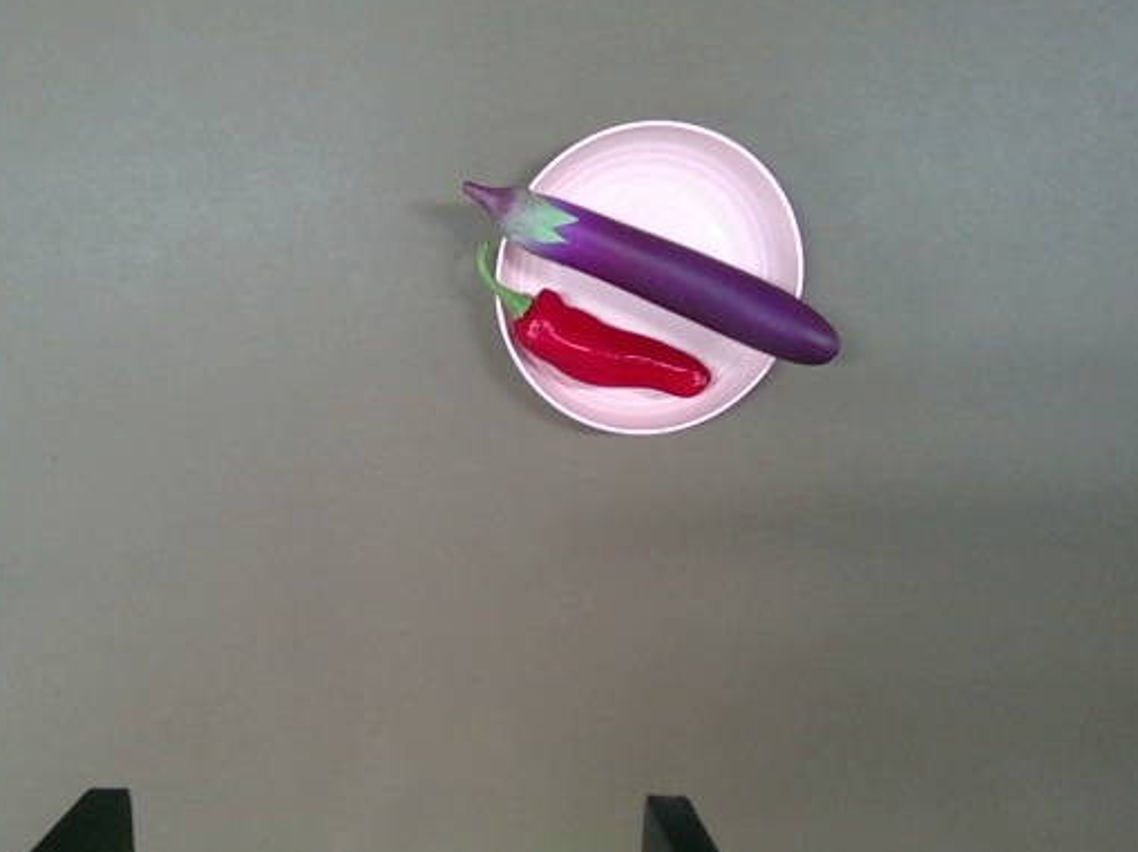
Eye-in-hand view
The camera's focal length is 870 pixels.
true width of the purple eggplant (meters) = 0.037
the purple eggplant max extent (meters) = 0.253
